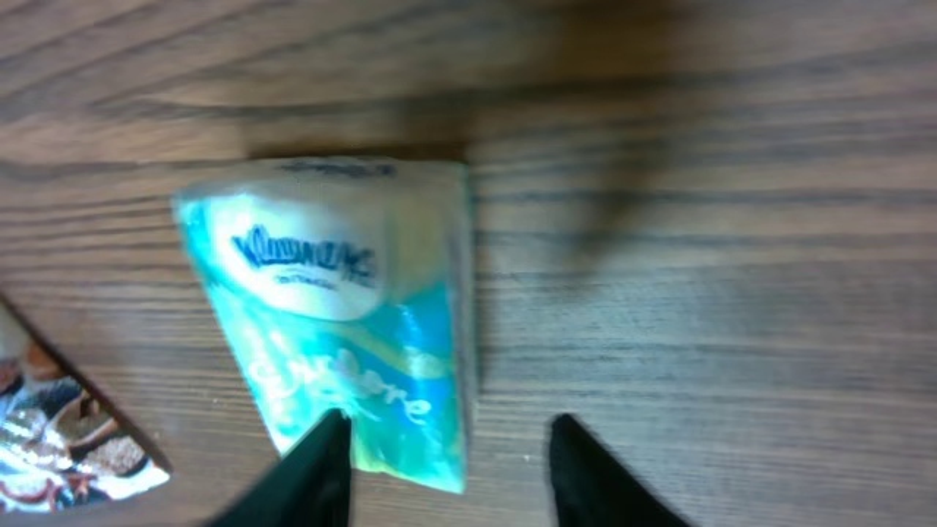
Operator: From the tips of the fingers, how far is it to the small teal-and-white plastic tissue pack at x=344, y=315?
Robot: 3.4 cm away.
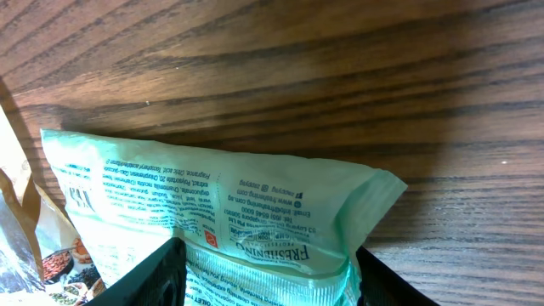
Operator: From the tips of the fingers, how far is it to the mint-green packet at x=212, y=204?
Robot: 2.9 cm away.
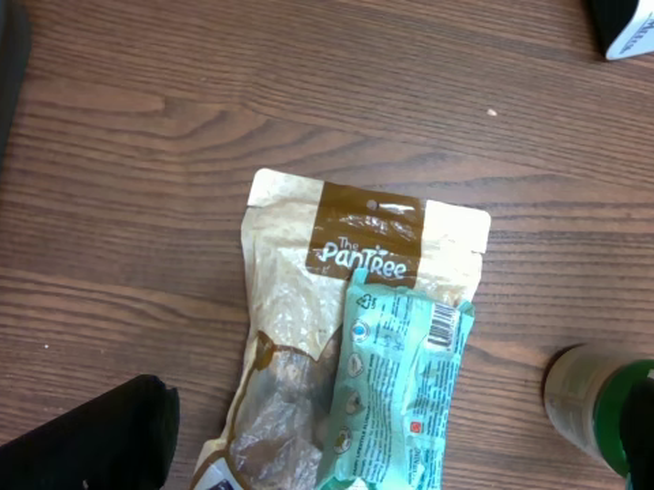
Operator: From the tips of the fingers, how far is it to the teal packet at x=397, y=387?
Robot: 14.9 cm away.
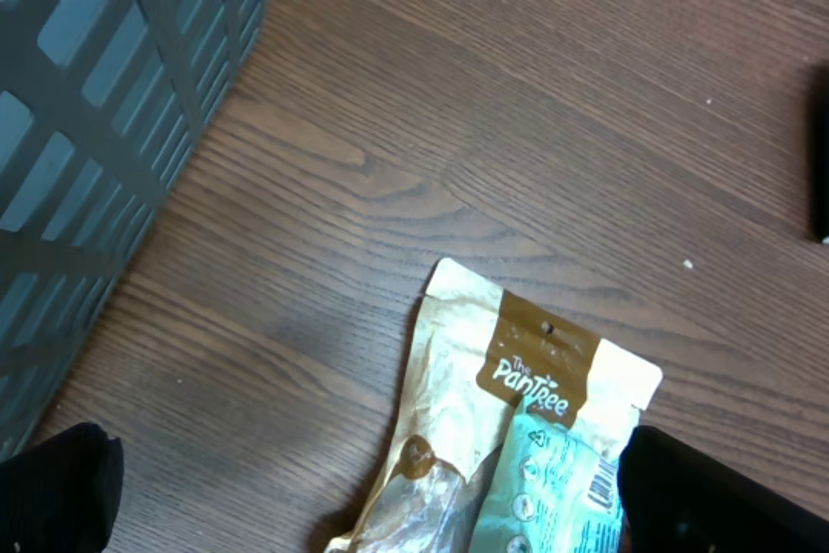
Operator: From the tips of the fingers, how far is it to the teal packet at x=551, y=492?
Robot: 20.2 cm away.
